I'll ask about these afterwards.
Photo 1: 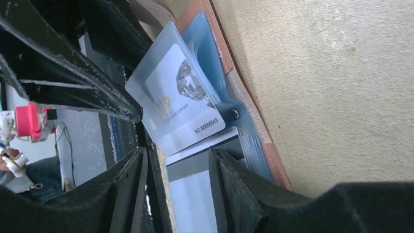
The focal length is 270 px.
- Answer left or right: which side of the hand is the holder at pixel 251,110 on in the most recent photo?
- right
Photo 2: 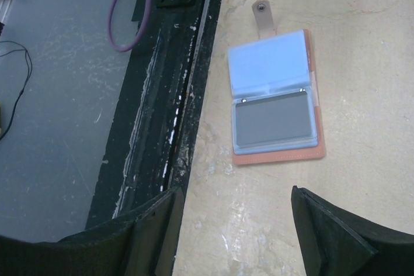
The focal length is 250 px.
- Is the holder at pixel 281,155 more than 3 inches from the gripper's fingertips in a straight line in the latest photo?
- yes
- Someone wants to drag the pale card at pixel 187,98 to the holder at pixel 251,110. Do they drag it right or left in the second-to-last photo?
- right
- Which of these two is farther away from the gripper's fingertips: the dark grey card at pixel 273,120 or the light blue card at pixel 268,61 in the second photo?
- the light blue card
